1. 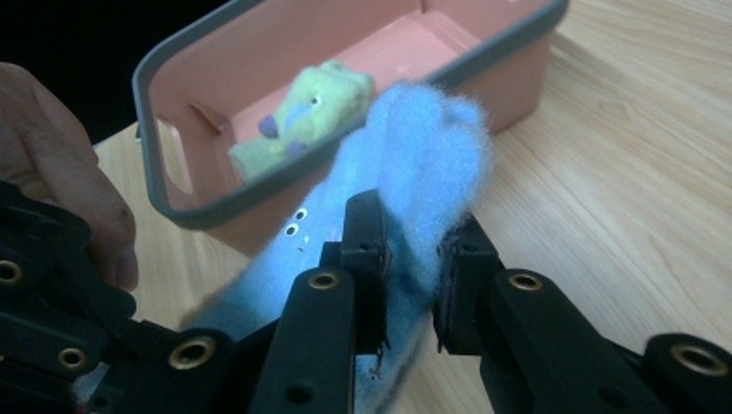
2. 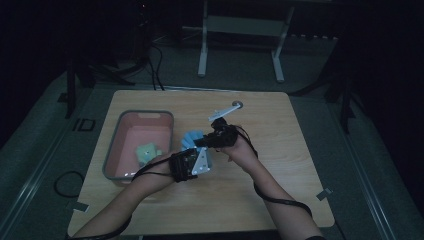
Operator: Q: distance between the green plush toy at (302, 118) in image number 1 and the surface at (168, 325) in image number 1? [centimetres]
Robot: Just about 17.7 cm.
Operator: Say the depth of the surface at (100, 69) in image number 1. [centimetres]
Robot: Depth: 103.9 cm.
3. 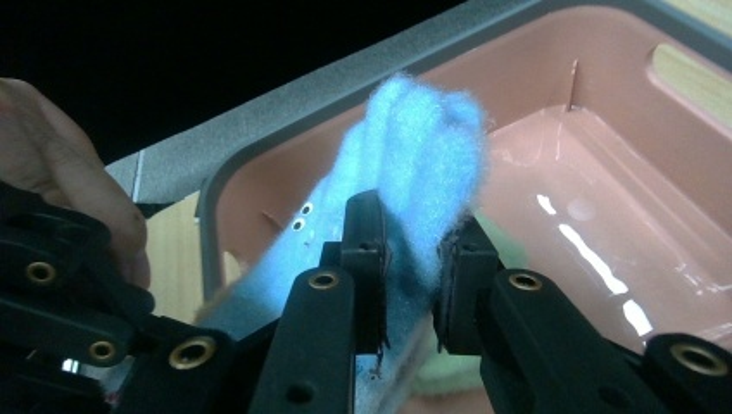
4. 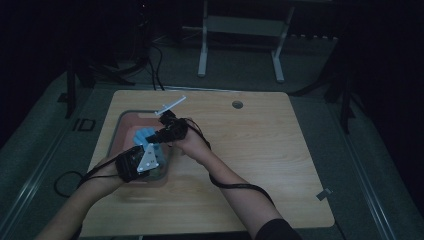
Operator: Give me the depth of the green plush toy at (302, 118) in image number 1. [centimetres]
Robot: Estimated at 26.5 cm.
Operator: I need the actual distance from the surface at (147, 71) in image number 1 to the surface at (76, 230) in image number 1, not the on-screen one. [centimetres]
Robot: Roughly 25.7 cm.
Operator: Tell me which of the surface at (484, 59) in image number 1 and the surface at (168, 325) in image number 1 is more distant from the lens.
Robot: Farther: the surface at (168, 325) in image number 1
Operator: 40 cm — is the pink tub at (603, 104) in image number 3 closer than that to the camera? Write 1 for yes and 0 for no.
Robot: 1
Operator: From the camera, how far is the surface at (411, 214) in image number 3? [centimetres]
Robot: Roughly 8.7 cm from the viewpoint.
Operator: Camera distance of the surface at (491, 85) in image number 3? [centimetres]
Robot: Roughly 24.9 cm from the viewpoint.
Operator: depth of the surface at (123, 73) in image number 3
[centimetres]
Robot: About 103.1 cm.
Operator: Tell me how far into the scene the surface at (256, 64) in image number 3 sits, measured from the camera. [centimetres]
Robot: 112.3 cm.
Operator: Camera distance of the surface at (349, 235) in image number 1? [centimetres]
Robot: 7.9 cm or so.
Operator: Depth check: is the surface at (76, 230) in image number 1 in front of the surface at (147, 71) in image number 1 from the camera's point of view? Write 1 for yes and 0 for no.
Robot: 1
